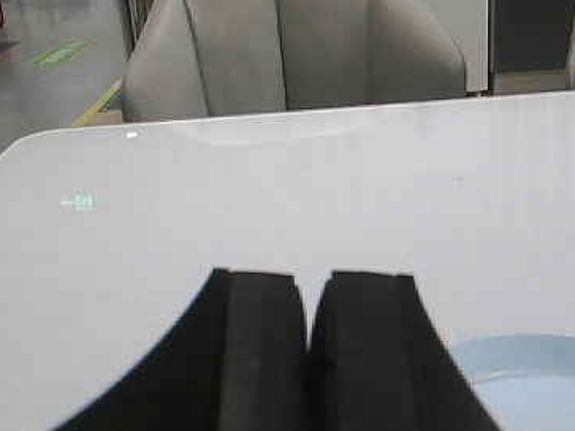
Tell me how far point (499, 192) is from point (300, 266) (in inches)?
7.74

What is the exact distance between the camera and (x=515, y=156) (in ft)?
2.34

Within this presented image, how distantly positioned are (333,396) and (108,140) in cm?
81.3

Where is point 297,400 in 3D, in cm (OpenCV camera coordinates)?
(0.1, 2.0, 8.8)

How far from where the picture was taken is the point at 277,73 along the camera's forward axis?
117.1cm

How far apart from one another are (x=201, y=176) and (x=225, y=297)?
2.086 feet

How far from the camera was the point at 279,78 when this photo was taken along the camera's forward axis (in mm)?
1173

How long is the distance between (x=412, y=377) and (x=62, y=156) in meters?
0.79

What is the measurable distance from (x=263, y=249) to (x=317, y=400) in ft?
1.64

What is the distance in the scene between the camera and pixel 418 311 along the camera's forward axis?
106mm

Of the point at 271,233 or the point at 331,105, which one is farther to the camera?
the point at 331,105

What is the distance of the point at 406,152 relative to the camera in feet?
2.46

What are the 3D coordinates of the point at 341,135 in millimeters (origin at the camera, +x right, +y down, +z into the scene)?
(56, -84, 808)

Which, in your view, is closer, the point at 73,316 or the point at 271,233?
the point at 73,316

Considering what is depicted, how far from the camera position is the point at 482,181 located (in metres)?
0.67

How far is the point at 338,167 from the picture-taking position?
730 mm

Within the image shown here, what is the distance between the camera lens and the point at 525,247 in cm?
55.4

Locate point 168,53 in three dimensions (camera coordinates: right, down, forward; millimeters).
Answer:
(-167, -228, 1084)

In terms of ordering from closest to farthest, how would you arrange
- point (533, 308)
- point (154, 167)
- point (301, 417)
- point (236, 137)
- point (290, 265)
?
point (301, 417) < point (533, 308) < point (290, 265) < point (154, 167) < point (236, 137)

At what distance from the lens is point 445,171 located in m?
0.69

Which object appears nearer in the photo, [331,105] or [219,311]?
[219,311]

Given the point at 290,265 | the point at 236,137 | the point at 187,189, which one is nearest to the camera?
the point at 290,265

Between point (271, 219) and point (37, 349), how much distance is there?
0.707 feet
